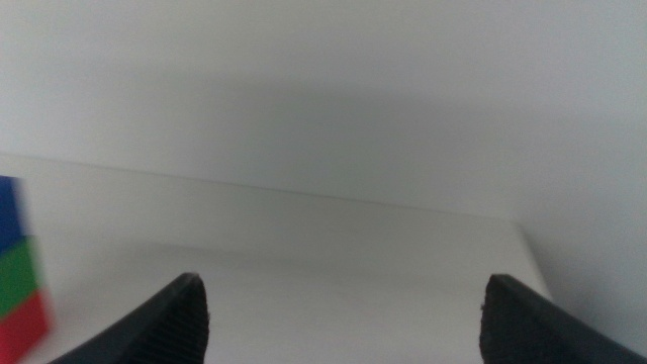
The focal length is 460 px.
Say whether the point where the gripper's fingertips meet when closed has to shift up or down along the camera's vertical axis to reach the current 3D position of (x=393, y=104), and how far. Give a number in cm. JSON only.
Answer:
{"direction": "up", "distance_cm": 14.2}

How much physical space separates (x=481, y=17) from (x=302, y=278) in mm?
384

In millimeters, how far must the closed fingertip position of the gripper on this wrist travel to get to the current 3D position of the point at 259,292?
383

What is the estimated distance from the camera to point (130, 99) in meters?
0.685

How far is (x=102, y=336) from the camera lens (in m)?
0.084

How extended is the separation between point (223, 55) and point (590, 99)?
487mm

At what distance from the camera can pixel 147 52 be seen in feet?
2.130

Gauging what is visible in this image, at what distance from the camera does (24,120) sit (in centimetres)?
72.6

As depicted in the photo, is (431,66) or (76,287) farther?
(431,66)

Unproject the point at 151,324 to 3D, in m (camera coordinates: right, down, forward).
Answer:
(-0.032, 0.027, 0.087)

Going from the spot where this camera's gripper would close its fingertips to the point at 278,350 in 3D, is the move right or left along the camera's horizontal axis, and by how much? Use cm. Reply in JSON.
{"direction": "left", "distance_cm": 4.2}

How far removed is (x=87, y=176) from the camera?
70.5 centimetres

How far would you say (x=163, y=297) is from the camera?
9.9 centimetres

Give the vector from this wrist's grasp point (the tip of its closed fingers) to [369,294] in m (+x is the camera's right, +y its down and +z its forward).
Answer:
(0.050, 0.088, 0.379)

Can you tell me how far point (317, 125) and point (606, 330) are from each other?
540 mm

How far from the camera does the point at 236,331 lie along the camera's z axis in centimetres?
43.3

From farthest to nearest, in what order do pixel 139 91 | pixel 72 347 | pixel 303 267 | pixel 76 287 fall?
1. pixel 139 91
2. pixel 303 267
3. pixel 76 287
4. pixel 72 347

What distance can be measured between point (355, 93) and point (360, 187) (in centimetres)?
14.4

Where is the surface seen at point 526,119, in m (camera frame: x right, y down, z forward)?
(0.278, -0.086, 0.610)

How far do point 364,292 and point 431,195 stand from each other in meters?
0.238

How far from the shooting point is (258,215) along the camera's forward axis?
2.096 feet

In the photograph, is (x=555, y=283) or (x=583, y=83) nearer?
(x=583, y=83)

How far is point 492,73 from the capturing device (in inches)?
23.27

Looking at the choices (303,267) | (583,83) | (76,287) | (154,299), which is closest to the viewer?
(154,299)

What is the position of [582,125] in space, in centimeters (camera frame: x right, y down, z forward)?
(34.9, -7.7, 60.2)

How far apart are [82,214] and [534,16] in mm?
624

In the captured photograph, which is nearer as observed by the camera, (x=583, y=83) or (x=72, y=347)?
(x=72, y=347)
